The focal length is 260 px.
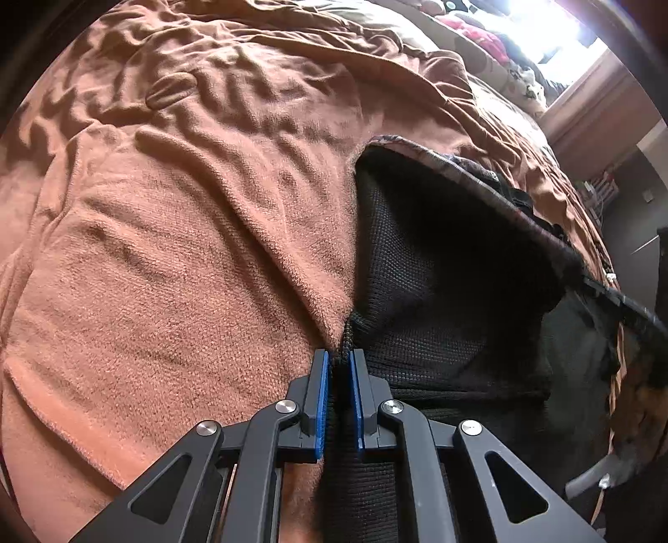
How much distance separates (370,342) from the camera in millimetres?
124

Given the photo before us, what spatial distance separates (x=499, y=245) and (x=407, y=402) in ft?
0.394

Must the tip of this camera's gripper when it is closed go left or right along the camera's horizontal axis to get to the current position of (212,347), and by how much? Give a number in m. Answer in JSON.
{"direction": "left", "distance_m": 0.057}

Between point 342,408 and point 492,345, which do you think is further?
point 492,345

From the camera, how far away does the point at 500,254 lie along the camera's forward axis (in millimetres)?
152

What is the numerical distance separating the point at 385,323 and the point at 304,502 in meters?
0.098

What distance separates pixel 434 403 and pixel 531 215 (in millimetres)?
294

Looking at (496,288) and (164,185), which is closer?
(164,185)

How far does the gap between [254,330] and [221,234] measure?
0.185 ft

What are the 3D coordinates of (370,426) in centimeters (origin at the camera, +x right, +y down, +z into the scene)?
(1.1, 4.2, 7.1)

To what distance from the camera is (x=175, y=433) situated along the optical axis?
0.084 m

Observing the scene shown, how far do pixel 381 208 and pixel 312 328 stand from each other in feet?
0.308

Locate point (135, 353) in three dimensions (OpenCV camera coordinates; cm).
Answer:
(-9.4, 3.0, 9.0)

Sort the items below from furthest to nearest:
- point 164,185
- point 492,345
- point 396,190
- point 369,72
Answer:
point 369,72, point 396,190, point 492,345, point 164,185

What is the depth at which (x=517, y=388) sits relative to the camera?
13.9cm

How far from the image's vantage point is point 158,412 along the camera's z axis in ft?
0.277

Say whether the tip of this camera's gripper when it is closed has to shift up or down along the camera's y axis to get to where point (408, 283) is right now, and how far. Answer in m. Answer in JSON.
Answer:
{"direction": "up", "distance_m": 0.038}

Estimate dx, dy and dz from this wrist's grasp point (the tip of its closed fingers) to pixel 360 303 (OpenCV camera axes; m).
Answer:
(0.014, -0.027, 0.006)

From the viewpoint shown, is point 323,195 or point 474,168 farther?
point 474,168

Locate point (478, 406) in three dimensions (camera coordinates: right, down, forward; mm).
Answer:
(86, 71, 127)

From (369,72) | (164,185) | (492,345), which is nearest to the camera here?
(164,185)

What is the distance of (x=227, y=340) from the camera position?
0.361 ft

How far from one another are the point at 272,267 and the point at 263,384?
58mm

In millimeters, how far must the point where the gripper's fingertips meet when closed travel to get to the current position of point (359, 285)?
41

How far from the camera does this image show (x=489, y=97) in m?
0.589

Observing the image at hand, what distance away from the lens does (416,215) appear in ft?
0.554

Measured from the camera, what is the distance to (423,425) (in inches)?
2.59
